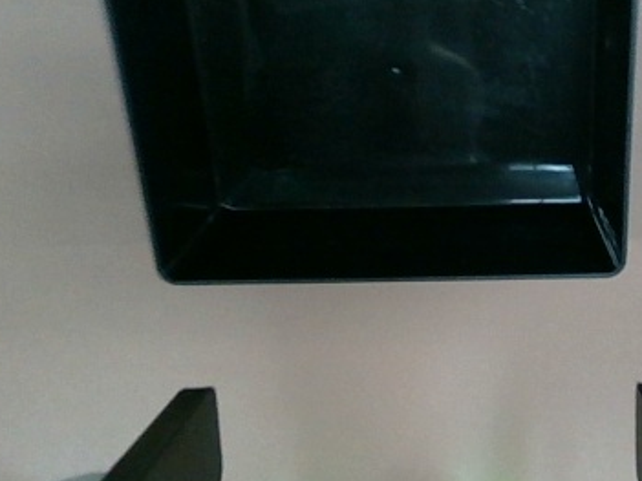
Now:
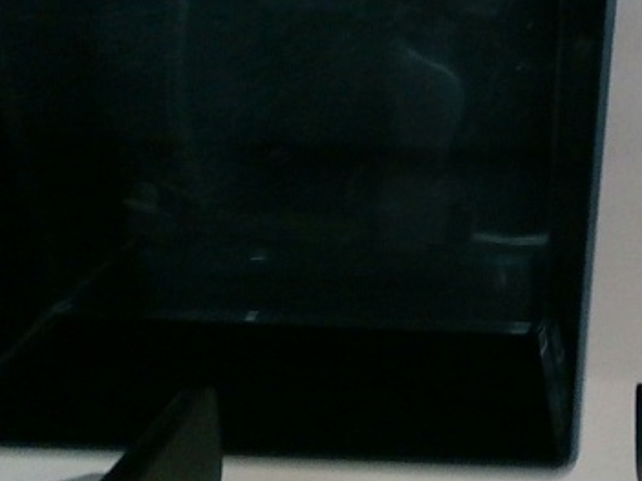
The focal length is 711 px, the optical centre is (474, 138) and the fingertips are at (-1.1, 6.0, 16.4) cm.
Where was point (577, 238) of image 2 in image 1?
[618, 117]
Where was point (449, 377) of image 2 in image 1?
[524, 229]
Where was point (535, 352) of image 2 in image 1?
[585, 211]
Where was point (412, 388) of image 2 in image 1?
[499, 236]
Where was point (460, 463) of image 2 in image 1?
[541, 274]
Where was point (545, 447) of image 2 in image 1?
[600, 263]
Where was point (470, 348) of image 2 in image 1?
[537, 213]
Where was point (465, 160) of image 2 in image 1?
[529, 71]
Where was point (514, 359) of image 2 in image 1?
[571, 217]
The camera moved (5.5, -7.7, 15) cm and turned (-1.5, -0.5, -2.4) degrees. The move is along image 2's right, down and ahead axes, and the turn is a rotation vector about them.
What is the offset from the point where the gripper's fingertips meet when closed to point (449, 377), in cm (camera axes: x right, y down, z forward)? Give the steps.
In image 1: (524, 229)
Lens distortion: small
Without the rotation = (524, 229) rotated by (1.5, 0.5, 2.4) degrees = (527, 212)
Shift in y = 212 - 377 = -165 px
Pixels from centre = 212 - 138 = 74 px
Depth = (focal length * move down - pixels from centre * move ahead) / shift = (711 * (-7.7) - 74 * 15) / (-165) = (-5474.7 - 1110) / (-165) = -6584.7 / (-165) = 39.9 cm
Right of the camera = (x - centre x) * depth / focal length = (449 - 474) * 39.9 / 711 = -1.4 cm
Down from the camera = (y - centre y) * depth / focal length = (377 - 138) * 39.9 / 711 = 13.4 cm
From the fingertips = (right, down, depth) - fingertips = (-1.4, 13.4, 39.9) - (-1.1, 6.0, 16.4) = (-0.3, 7.4, 23.5) cm
Between the fingers? no
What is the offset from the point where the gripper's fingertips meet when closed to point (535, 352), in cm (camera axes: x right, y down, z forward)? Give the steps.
In image 1: (585, 211)
Lens distortion: small
Without the rotation = (585, 211) rotated by (1.5, 0.5, 2.4) degrees = (588, 197)
Shift in y = 197 - 352 = -155 px
Pixels from centre = 197 - 138 = 59 px
Depth = (focal length * move down - pixels from centre * move ahead) / shift = (711 * (-7.7) - 59 * 15) / (-155) = (-5474.7 - 885) / (-155) = -6359.7 / (-155) = 41.0 cm
Right of the camera = (x - centre x) * depth / focal length = (535 - 474) * 41.0 / 711 = 3.5 cm
Down from the camera = (y - centre y) * depth / focal length = (352 - 138) * 41.0 / 711 = 12.3 cm
From the fingertips = (right, down, depth) - fingertips = (3.5, 12.3, 41.0) - (-1.1, 6.0, 16.4) = (4.6, 6.3, 24.6) cm
Between the fingers? no
